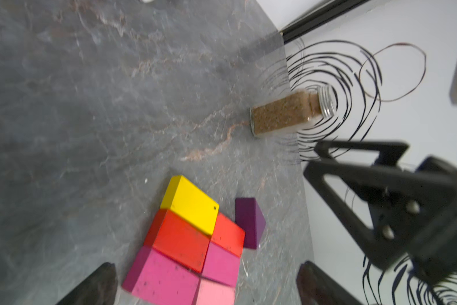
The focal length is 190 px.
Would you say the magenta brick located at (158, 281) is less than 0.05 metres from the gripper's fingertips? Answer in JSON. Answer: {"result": false}
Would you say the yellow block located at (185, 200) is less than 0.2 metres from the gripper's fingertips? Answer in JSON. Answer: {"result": true}
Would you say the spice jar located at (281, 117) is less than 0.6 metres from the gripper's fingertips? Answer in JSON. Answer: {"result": true}
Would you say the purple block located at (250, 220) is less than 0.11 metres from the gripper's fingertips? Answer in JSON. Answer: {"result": false}
